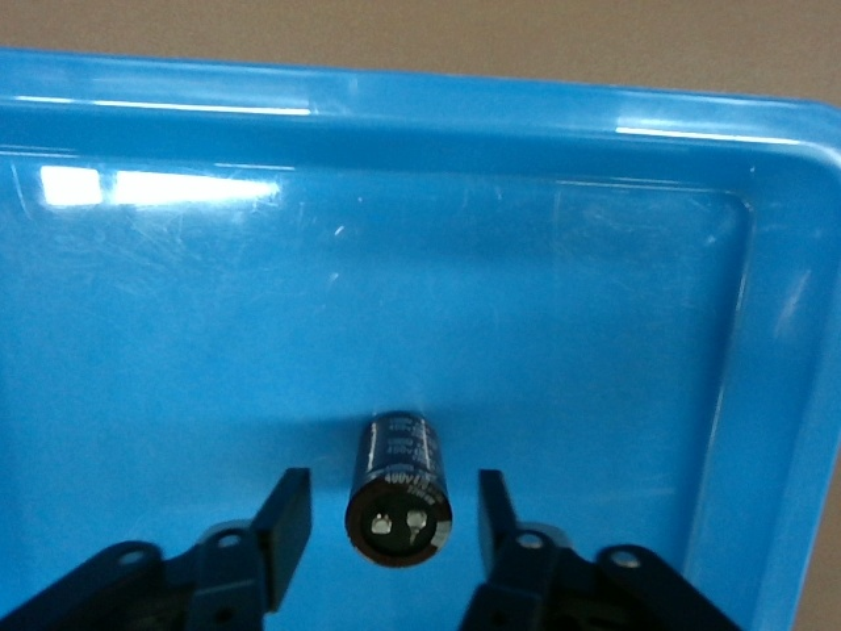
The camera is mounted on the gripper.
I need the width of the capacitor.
0.027 m
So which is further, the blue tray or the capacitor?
the blue tray
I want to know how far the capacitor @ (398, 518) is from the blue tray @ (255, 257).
0.094 m
